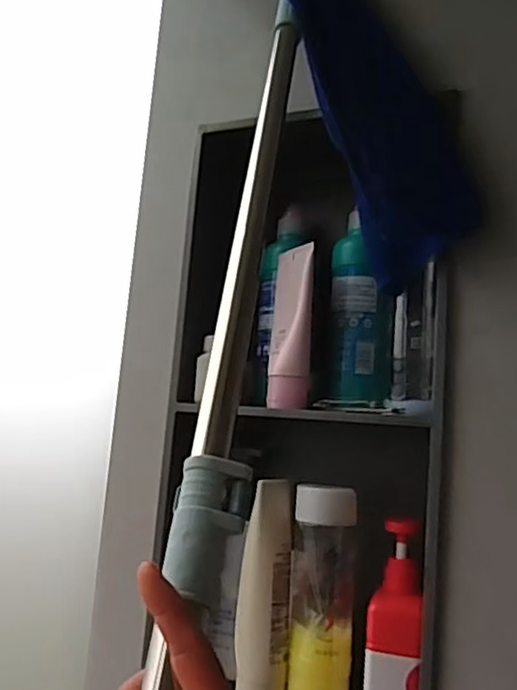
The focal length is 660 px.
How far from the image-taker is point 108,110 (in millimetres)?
955

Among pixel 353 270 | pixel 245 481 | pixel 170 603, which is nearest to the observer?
pixel 170 603

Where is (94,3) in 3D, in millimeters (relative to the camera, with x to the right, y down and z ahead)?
(-230, -478, 909)

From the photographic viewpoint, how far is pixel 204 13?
747mm

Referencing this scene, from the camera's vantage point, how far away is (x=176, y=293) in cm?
69.3

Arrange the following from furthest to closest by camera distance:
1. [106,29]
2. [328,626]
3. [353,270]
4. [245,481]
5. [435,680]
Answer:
[106,29], [353,270], [328,626], [435,680], [245,481]

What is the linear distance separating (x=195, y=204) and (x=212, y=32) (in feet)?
0.668

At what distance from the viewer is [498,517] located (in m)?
0.732

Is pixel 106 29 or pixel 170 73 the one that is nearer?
pixel 170 73

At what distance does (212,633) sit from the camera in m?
0.704

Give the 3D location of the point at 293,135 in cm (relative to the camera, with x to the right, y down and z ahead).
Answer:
(3.8, -23.2, 72.3)

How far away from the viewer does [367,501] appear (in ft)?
2.586

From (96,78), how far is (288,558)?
2.363ft

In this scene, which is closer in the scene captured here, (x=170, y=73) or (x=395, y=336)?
(x=395, y=336)

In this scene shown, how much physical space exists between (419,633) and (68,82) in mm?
819

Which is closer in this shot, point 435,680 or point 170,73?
point 435,680

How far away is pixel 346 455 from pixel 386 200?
0.347 m

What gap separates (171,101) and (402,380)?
16.06 inches

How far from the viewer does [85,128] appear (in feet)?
3.162

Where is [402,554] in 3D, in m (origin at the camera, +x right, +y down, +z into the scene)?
(0.134, 0.195, 0.616)

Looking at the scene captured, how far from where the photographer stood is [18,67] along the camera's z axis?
2.898ft

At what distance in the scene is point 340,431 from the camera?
0.806 m

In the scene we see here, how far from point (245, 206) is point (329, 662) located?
1.352ft
